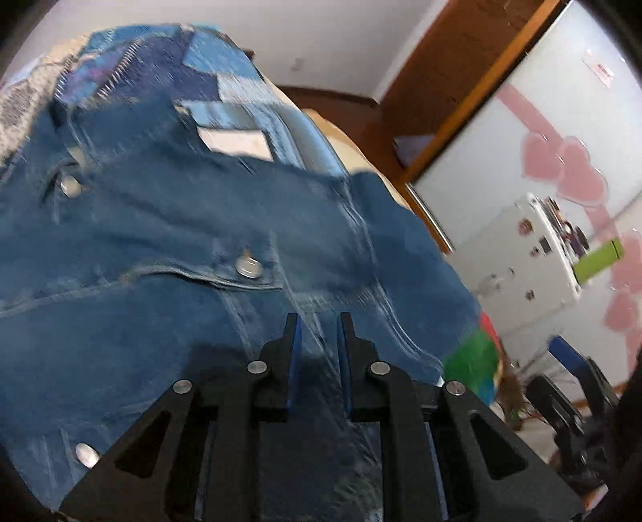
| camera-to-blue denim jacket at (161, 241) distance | 14 centimetres |
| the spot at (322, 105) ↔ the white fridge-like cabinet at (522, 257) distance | 160 centimetres |
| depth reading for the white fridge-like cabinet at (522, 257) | 75 centimetres |
